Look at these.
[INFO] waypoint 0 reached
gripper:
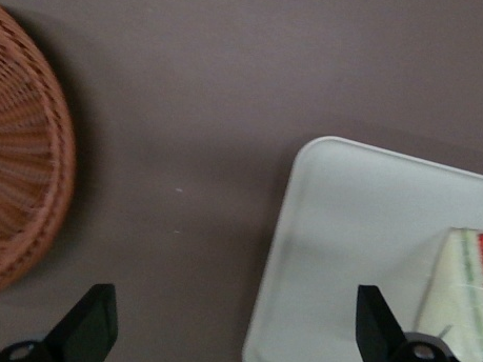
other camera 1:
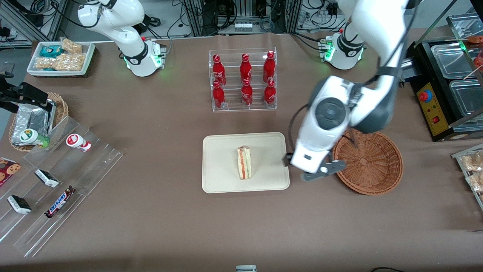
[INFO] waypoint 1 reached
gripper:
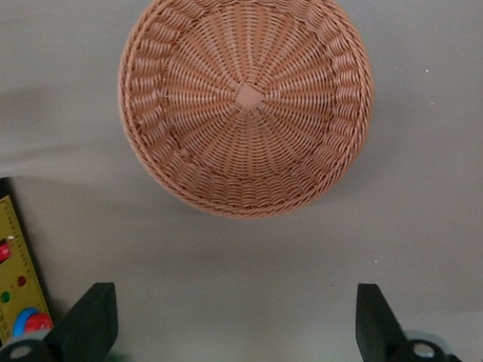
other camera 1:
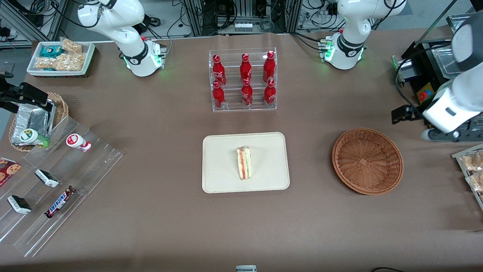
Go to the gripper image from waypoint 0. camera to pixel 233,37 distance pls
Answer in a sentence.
I'd estimate 371 millimeters.

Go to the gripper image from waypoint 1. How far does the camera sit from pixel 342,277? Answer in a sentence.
The camera is 599 millimeters from pixel 342,277.

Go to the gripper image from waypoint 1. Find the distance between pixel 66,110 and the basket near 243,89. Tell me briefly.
About 235 millimeters.

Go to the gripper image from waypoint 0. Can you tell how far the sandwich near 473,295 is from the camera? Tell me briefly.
Depth: 333 millimeters.

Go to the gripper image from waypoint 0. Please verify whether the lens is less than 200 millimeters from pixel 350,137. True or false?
false

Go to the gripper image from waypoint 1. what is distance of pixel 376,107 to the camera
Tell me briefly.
Maybe 508 millimeters.

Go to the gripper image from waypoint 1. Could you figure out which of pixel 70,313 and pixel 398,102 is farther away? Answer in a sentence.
Pixel 398,102 sits farther back.

